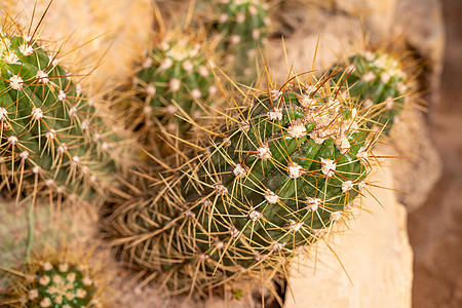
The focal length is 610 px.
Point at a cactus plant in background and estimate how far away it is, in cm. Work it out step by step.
Location: (252, 191)
Edges: (135, 267), (360, 117)
Size in pixels = √((360 - 135)² + (267 - 117)²) = 270 px
Physical size ≈ 21.0 cm
Distance = focal length × physical size / size in pixels = 610 × 21.0 / 270 = 47.4 cm
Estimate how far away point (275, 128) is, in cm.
45.6
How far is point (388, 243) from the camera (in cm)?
59.3
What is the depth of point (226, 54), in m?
0.70
